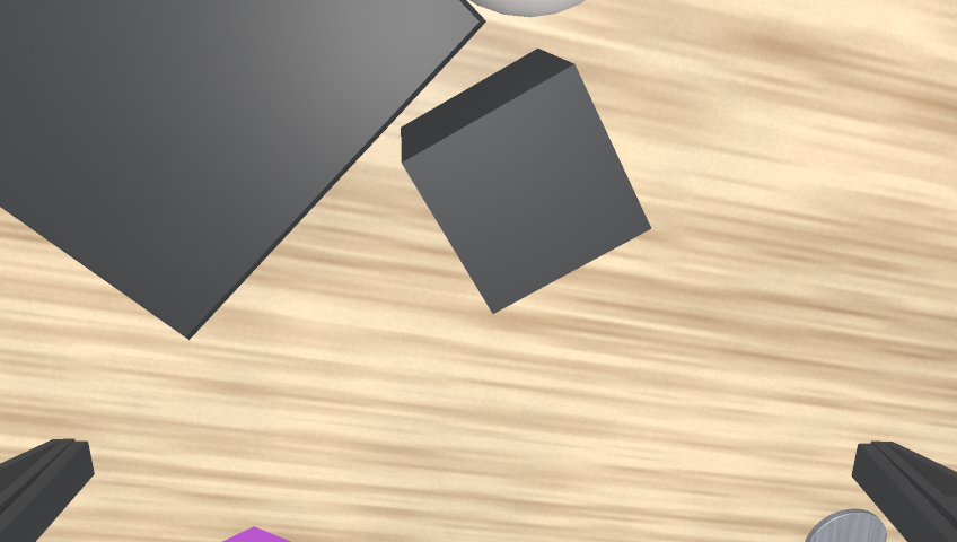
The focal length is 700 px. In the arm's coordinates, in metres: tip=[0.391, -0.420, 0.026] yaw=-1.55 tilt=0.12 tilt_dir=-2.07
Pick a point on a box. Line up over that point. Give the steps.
Box: at (199, 127)
Going straight down, the gripper lands at: (443, 264)
Error right in the image ≈ -0.037 m
Error up in the image ≈ 0.040 m
Image right, in the arm's axes = (cos(yaw), sin(yaw)) = (cos(-1.55), sin(-1.55)) = (0.021, -1.000)
Image up, in the arm's axes = (-sin(yaw), cos(yaw)) = (1.000, 0.021)
Move = error right × image right + error up × image up = -0.037 × (0.021, -1.000) + 0.040 × (1.000, 0.021) = (0.039, 0.038) m
New position = tip + move = (0.391, -0.420) + (0.039, 0.038) = (0.430, -0.382) m
Length of the move = √(0.039² + 0.038²) = 0.054 m
Lined up before the move (within 0.02 m)? 0.054 ≥ 0.02, so no
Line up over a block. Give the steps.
Block: at (523, 177)
Going straight down, the gripper lands at: (443, 264)
Error right in the image ≈ 0.012 m
Error up in the image ≈ 0.028 m
Image right, in the arm's axes = (cos(yaw), sin(yaw)) = (cos(-1.55), sin(-1.55)) = (0.021, -1.000)
Image up, in the arm's axes = (-sin(yaw), cos(yaw)) = (1.000, 0.021)
Move = error right × image right + error up × image up = 0.012 × (0.021, -1.000) + 0.028 × (1.000, 0.021) = (0.028, -0.011) m
New position = tip + move = (0.391, -0.420) + (0.028, -0.011) = (0.419, -0.431) m
Length of the move = √(0.028² + (-0.011)²) = 0.030 m
Lined up before the move (within 0.02 m)? 0.030 ≥ 0.02, so no
